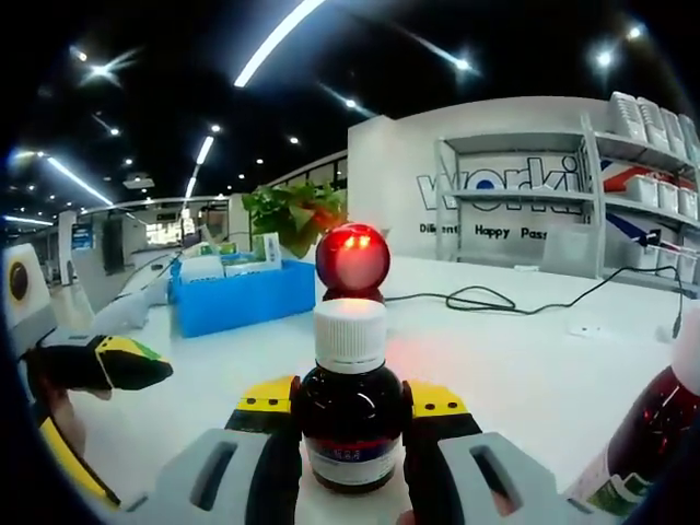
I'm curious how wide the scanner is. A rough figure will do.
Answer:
about 9 centimeters
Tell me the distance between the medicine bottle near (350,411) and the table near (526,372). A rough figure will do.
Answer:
about 20 centimeters
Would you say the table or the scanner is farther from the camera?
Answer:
the scanner
